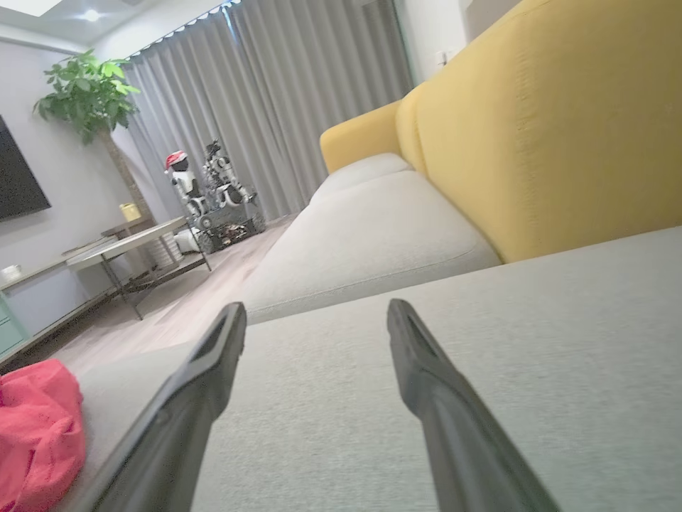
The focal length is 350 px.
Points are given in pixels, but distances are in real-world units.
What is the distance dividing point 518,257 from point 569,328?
341mm

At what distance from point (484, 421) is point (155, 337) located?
1919 millimetres

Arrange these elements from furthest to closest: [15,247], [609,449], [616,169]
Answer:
1. [15,247]
2. [616,169]
3. [609,449]

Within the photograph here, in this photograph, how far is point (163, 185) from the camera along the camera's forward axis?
12.878ft

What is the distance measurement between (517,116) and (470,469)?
545 mm

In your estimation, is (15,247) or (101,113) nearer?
(15,247)

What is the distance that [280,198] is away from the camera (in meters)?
3.93

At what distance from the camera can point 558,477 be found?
184mm

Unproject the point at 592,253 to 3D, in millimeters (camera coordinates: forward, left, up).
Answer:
(418, -285, 2)

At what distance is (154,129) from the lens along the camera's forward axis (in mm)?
3789

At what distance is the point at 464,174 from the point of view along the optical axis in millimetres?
820

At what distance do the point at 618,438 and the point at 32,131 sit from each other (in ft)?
12.24

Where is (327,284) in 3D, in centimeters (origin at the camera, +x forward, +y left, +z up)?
(66.4, 2.6, -5.5)

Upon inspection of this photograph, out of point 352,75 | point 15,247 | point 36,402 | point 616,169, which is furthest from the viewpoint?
point 352,75

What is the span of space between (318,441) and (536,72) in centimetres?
51.2

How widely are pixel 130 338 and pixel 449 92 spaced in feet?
6.13

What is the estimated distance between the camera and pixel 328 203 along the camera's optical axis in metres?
1.39

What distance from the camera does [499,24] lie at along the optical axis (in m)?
0.56

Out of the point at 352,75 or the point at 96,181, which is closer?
the point at 96,181

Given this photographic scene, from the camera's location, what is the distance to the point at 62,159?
9.246ft

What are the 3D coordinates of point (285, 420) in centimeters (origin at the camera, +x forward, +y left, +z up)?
(28.0, 4.7, -13.8)

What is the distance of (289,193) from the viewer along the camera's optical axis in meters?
3.91

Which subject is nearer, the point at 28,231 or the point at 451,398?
the point at 451,398
